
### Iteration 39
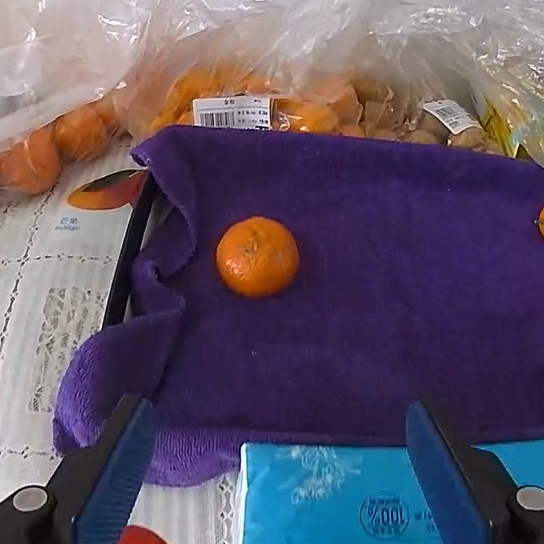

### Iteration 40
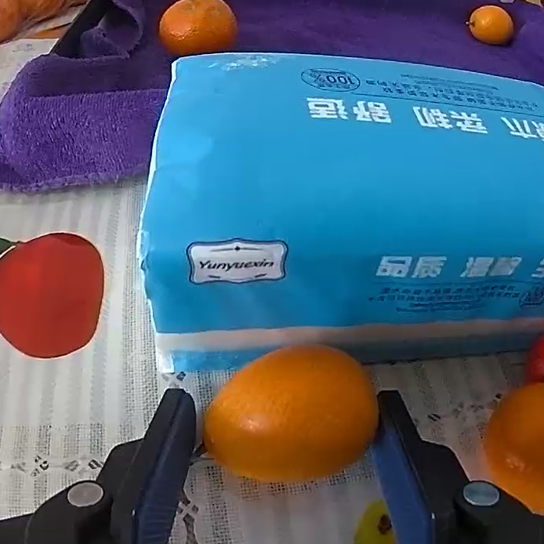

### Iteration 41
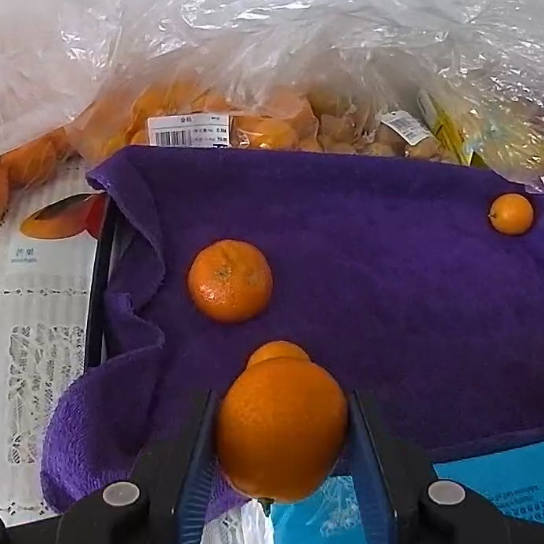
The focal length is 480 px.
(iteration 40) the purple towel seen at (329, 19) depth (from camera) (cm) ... 30
